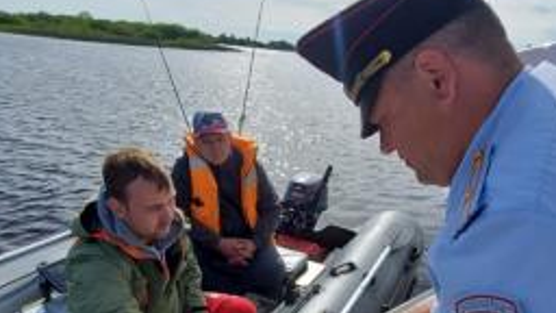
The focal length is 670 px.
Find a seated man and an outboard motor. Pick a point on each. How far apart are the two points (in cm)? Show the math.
Seated man: at (144, 305), depth ~ 183.9 cm
Outboard motor: at (302, 203), depth ~ 385.7 cm
Gap across the image ~ 58.9 cm
Depth gap = 385.7 - 183.9 = 201.8 cm
Straight-line distance = sqrt(gap across the image**2 + depth gap**2) = sqrt(58.9**2 + 201.8**2) = 210.2 cm
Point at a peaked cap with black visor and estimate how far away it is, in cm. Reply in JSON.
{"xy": [398, 22], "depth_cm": 84.3}
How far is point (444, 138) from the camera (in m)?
0.820
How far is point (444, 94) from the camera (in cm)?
80.6
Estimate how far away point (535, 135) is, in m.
0.716
